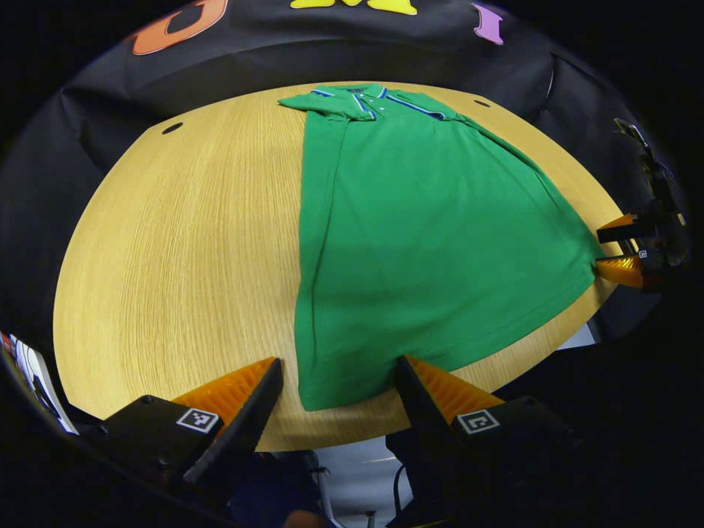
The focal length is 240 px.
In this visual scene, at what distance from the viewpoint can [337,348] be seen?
138 mm

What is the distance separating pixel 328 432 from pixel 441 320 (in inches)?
4.46

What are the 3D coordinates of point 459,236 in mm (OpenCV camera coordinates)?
(90, -27, 185)

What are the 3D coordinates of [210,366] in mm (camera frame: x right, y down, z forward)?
(-96, 78, 127)

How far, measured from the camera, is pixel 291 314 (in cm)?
15.0

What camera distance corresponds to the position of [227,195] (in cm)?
20.4

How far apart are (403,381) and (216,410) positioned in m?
0.10

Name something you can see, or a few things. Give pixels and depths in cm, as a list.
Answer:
- shirt (421, 243): 17.9 cm

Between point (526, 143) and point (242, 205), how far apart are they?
1.738ft

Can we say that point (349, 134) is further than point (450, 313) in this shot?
Yes

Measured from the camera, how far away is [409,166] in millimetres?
230

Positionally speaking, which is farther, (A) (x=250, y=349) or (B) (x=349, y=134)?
(B) (x=349, y=134)

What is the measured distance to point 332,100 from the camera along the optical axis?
1.099 ft

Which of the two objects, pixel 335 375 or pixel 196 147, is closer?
pixel 335 375

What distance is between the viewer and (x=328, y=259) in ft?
0.56

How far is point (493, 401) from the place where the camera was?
0.08m

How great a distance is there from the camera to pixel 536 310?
0.509 feet

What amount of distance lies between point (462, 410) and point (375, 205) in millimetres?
178
